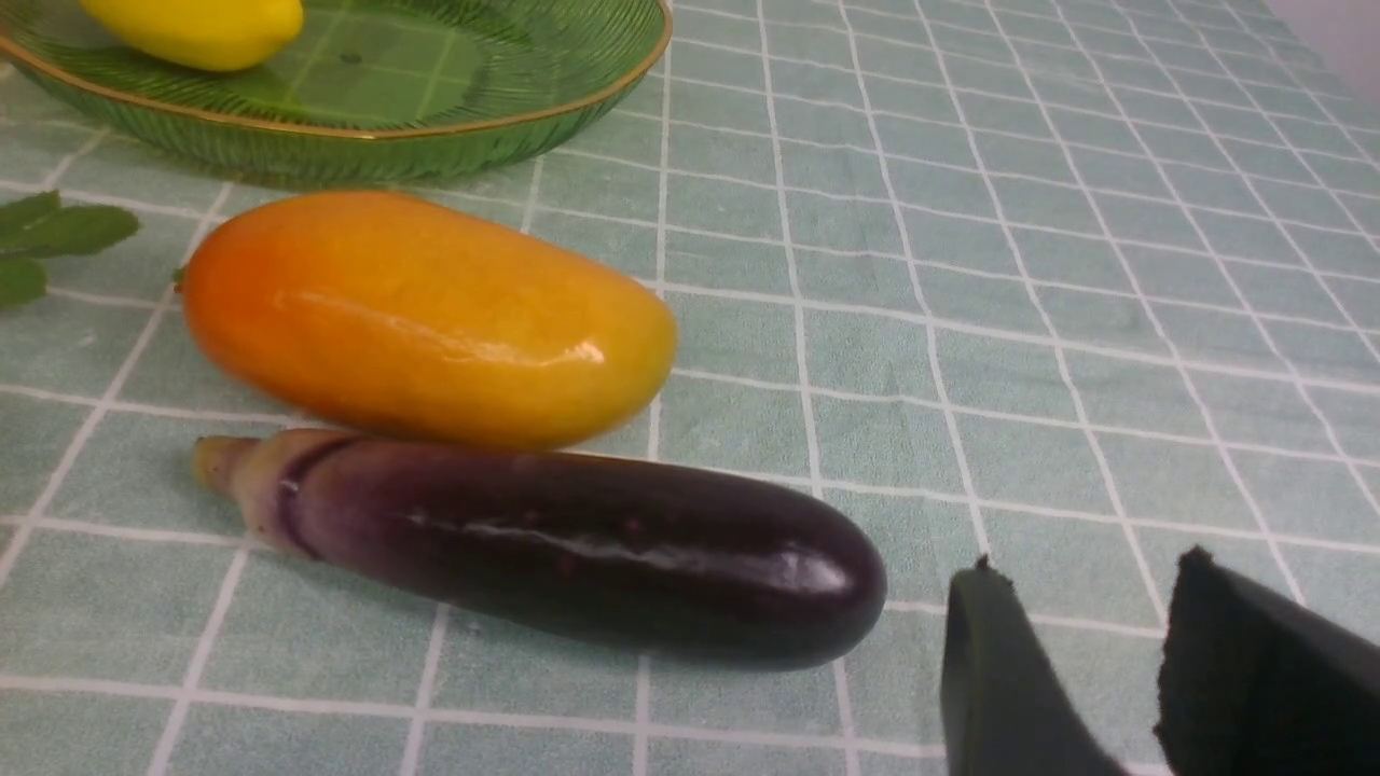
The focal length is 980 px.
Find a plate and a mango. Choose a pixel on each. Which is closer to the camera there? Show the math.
Plate: at (418, 89), depth ≈ 39.1 cm
Mango: at (410, 319), depth ≈ 22.6 cm
Compare the depths: 22.6 < 39.1
Closer to the camera: mango
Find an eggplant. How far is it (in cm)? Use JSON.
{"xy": [663, 558], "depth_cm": 19.9}
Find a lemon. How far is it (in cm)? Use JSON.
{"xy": [218, 36], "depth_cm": 34.8}
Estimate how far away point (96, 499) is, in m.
0.233
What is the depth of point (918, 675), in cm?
23.8
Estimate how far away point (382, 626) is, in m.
0.223
